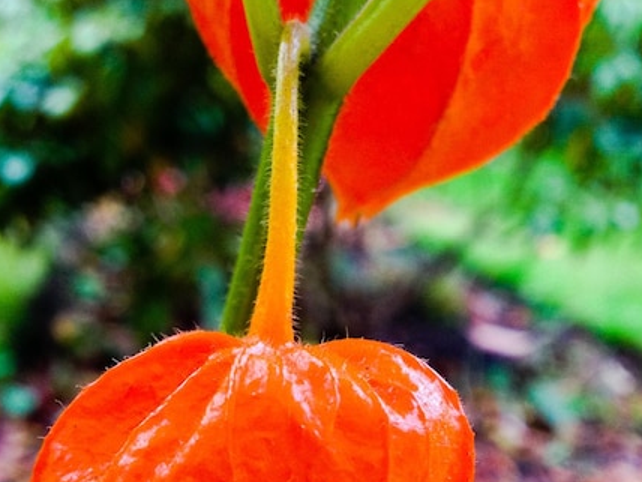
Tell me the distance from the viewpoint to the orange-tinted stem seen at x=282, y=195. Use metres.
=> Its depth is about 0.173 m.
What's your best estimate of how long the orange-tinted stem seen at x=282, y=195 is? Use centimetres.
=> Estimated 3.7 cm.
